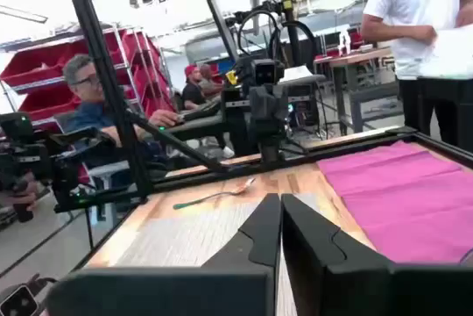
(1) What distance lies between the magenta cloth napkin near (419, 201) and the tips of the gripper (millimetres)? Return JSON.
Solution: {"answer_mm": 431}
